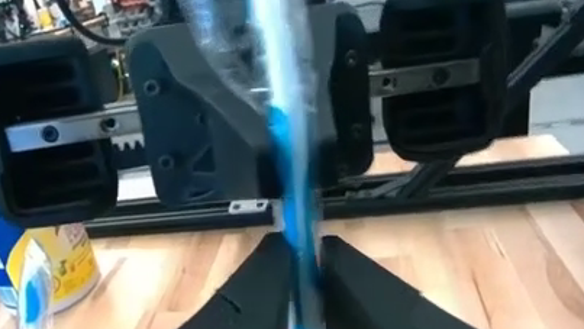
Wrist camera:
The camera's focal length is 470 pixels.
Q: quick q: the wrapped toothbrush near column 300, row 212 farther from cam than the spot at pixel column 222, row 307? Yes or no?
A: Yes.
